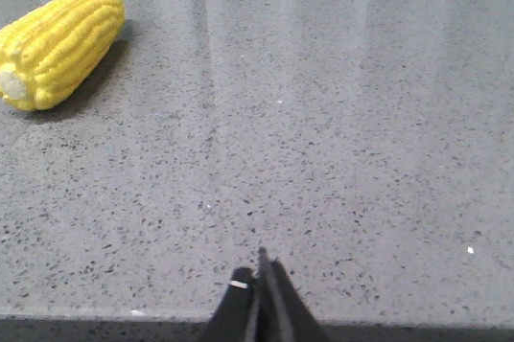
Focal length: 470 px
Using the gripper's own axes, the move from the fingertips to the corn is 5 inches left, 1 inch up and 7 inches forward.
